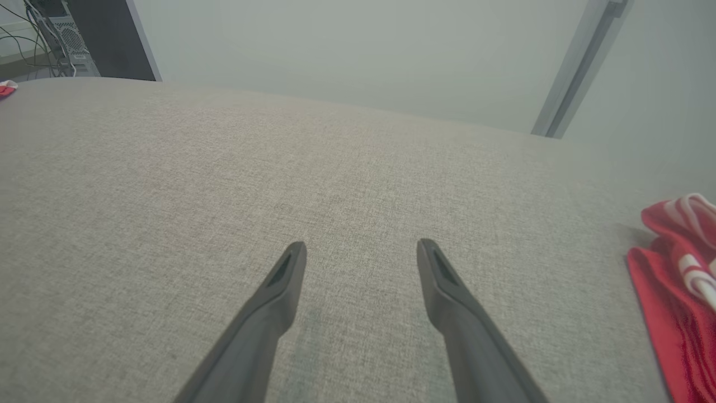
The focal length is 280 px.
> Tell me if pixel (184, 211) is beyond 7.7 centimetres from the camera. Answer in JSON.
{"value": true}
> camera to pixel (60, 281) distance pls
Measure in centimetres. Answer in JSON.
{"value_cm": 14}
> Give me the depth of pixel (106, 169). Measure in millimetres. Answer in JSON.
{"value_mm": 209}
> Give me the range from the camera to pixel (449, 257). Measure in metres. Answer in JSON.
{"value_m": 0.15}
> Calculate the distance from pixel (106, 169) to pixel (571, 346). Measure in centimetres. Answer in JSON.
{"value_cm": 32}
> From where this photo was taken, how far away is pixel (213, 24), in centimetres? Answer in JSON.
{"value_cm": 60}
